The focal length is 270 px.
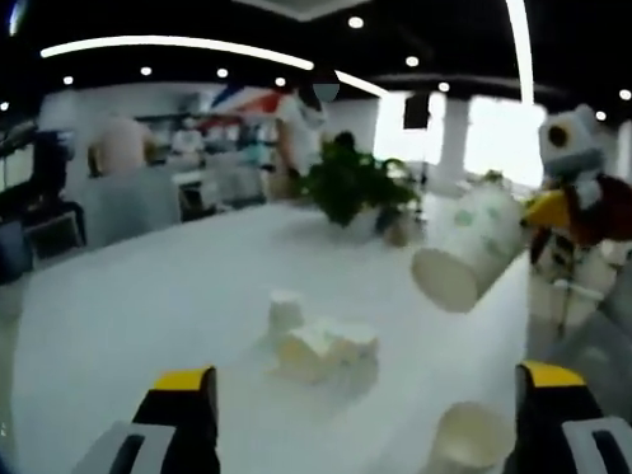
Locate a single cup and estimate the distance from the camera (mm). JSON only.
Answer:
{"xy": [473, 440], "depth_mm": 145}

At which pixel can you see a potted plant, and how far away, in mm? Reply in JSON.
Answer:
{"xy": [359, 187], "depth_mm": 784}

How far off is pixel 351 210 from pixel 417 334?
478mm

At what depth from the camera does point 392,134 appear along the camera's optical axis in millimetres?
5349

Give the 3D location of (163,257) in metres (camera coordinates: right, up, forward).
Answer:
(-0.473, -0.053, 0.736)

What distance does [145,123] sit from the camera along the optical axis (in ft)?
12.166

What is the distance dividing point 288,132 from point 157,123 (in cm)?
383.0

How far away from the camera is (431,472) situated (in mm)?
172

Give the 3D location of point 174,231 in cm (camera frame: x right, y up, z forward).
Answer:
(-56.8, 2.8, 97.8)

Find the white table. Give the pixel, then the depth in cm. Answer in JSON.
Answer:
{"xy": [154, 323], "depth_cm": 43.9}

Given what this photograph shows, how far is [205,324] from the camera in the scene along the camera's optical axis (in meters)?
0.450

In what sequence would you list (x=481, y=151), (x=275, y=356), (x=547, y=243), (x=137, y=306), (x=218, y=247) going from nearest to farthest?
(x=275, y=356) < (x=137, y=306) < (x=218, y=247) < (x=547, y=243) < (x=481, y=151)

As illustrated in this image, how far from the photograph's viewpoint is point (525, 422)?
0.050 meters

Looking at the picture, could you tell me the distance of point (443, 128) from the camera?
4.720 m

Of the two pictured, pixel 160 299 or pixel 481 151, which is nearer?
pixel 160 299

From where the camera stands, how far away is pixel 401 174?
824 millimetres

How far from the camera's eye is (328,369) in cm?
31.9

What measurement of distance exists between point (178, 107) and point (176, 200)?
4181mm

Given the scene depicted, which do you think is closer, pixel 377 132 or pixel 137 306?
pixel 137 306

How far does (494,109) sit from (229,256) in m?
5.450
